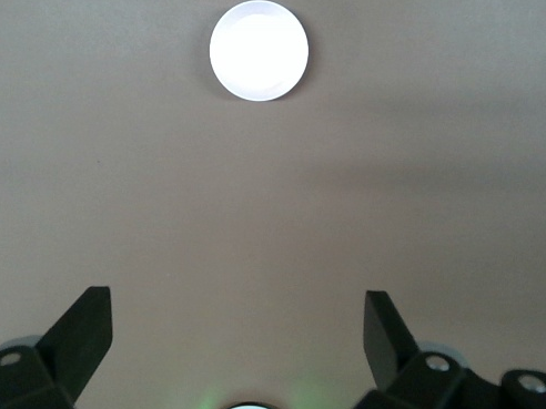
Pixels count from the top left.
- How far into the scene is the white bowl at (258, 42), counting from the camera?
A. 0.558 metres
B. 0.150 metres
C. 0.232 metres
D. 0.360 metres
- A
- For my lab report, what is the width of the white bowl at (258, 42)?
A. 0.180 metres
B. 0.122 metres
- B
